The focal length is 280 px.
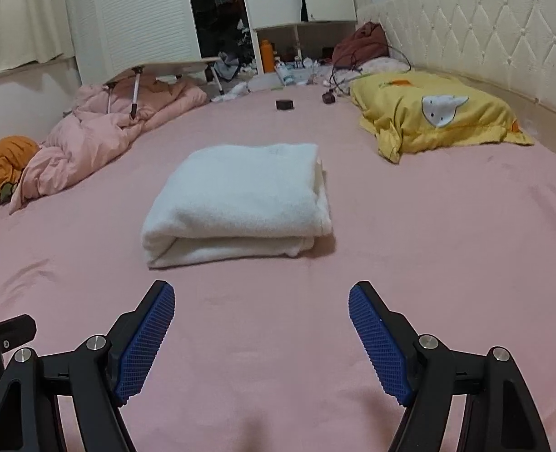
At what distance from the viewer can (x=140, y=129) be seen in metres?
1.04

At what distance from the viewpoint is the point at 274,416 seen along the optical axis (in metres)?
0.17

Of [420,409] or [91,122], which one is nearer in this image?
[420,409]

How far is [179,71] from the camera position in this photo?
52.68 inches

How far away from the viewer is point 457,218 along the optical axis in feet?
1.06

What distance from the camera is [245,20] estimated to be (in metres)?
1.42

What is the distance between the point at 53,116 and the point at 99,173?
1139 mm

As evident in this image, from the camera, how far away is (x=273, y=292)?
284mm

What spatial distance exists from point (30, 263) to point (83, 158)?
43.6cm

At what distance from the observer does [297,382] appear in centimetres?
19.7

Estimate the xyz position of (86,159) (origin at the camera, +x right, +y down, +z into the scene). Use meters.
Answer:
(-0.588, -0.201, 0.697)

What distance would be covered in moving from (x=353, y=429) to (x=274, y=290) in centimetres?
16.4

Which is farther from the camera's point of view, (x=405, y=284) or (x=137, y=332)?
(x=405, y=284)

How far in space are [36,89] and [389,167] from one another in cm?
188.0

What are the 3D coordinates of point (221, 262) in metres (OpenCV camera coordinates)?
(-0.068, 0.045, 0.333)

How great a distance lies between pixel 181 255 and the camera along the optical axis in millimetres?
337

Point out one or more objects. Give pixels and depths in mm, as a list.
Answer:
- pink sheet (444,272): 259 mm
- yellow pillow (439,112): 473 mm
- folded white garment (237,203): 321 mm

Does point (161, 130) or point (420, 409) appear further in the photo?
point (161, 130)
